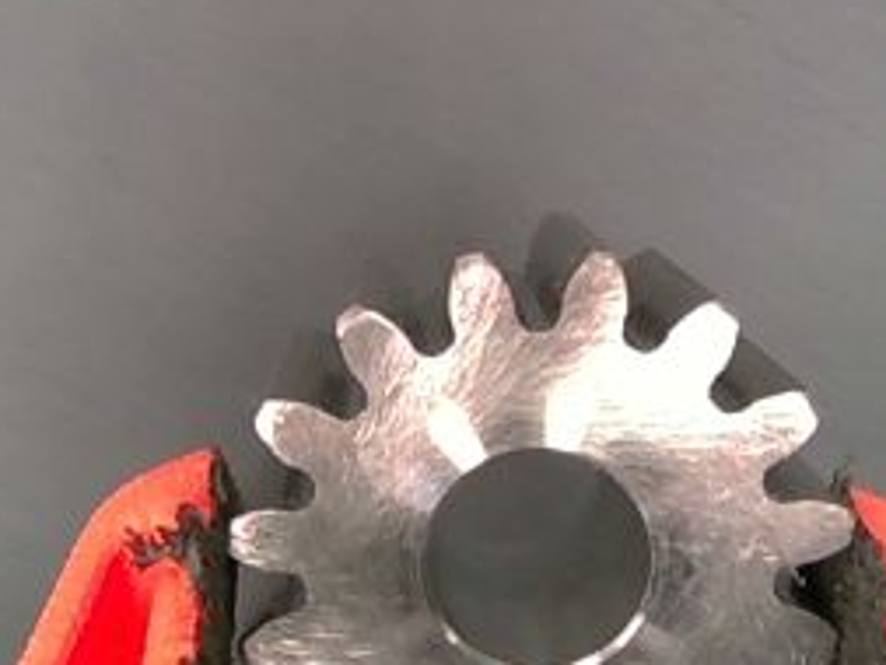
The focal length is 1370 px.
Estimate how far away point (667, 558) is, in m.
0.087
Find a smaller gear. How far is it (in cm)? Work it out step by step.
Pixel: (534, 551)
Edge pixels: (303, 505), (785, 595)
Size in the image = sqrt((785 - 303)^2 + (595 - 505)^2) = 490 px
Physical size: about 3.1 cm
Distance = focal length * physical size / size in the image = 1370 * 3.1 / 490 = 8.7 cm
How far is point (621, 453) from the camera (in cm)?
8.7
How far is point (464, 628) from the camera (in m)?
0.089
